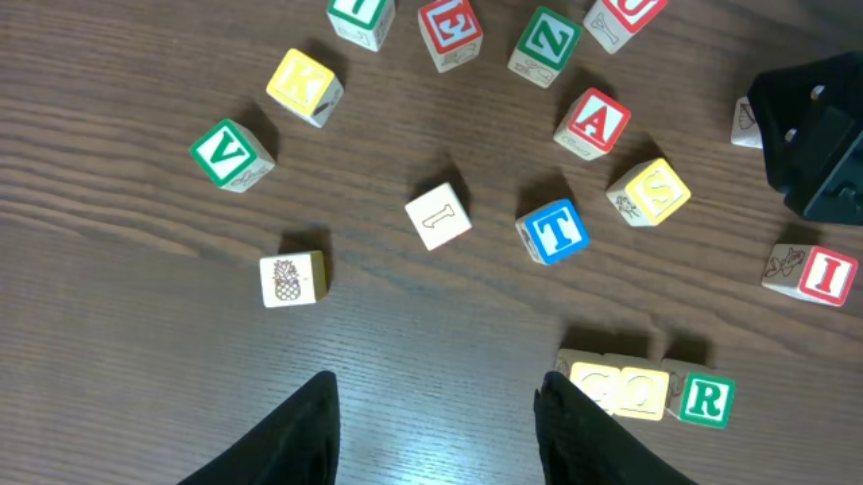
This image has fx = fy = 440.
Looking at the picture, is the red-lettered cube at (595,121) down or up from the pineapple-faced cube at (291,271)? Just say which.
Up.
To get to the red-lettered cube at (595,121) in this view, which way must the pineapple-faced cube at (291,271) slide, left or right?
Right.
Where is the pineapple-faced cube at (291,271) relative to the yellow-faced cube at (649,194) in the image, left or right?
Left.
